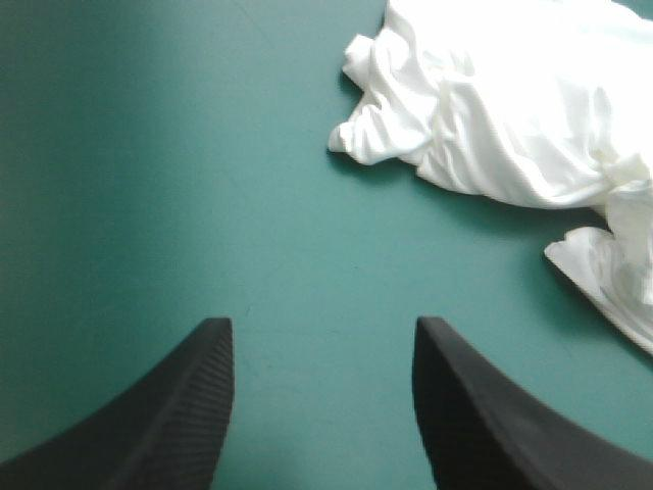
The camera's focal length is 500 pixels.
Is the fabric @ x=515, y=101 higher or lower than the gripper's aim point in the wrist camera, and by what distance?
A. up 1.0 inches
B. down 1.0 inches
A. up 1.0 inches

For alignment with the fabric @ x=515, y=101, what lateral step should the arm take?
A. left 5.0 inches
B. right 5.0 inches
B. right 5.0 inches

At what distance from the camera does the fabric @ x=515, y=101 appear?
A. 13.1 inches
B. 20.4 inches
A. 13.1 inches

